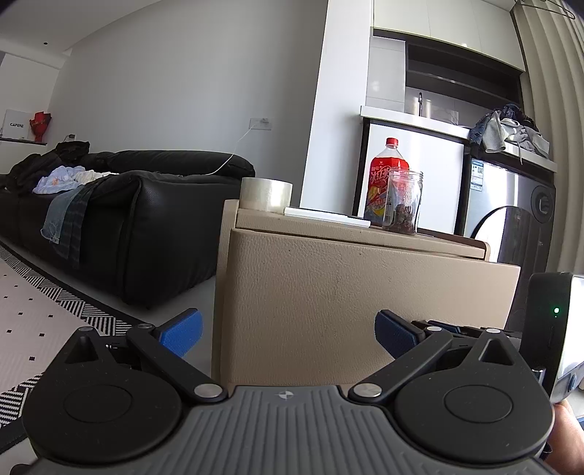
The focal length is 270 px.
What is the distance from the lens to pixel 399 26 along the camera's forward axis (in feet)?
3.95

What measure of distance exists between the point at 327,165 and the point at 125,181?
911mm

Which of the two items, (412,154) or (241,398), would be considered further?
(412,154)

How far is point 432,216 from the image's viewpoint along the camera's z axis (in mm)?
1091

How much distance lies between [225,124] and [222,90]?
0.979 ft

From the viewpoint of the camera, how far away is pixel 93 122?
2.18 meters

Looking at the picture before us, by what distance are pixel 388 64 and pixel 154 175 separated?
1.51 m

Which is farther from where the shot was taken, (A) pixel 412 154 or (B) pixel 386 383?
(A) pixel 412 154

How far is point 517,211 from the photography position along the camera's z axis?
936 millimetres

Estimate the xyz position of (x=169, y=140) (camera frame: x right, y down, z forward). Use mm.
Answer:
(-984, -860, 1975)

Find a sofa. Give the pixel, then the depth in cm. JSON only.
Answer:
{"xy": [139, 205], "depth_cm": 77.8}

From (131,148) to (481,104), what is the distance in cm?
288.9

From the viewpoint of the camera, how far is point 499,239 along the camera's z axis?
0.97m

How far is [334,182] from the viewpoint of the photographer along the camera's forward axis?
128.9 cm

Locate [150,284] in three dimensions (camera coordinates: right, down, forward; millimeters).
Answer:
(-483, 136, 865)

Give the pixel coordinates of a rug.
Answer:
[44,307]

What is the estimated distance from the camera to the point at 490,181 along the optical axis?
0.96 metres

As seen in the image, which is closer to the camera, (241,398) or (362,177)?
(241,398)

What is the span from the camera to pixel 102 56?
2077mm
